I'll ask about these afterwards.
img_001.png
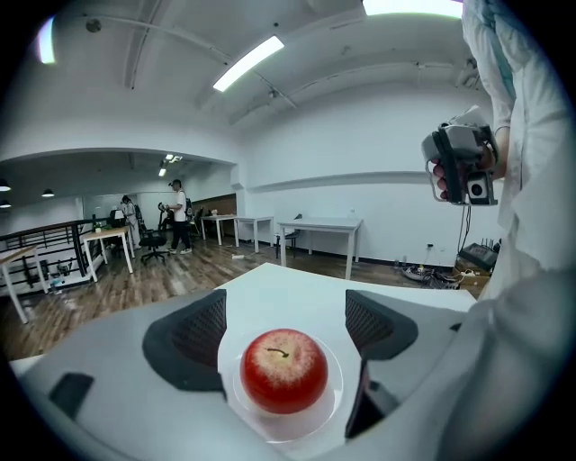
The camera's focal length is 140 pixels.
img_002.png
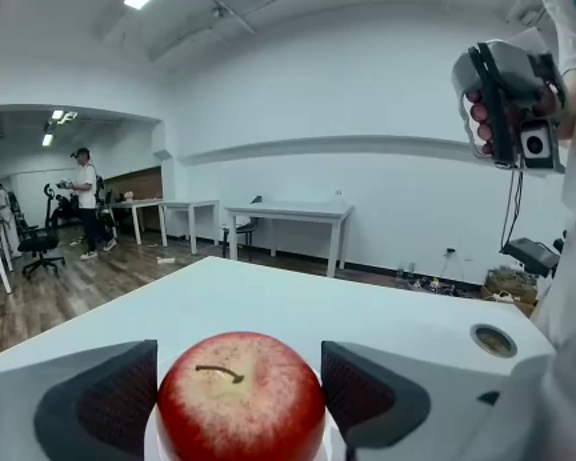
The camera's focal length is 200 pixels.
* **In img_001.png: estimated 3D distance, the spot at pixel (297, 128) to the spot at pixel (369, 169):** 1.62 meters
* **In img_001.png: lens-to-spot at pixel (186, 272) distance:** 1.79 meters
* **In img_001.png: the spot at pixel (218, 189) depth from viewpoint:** 4.21 meters
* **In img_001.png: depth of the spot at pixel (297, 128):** 2.38 meters
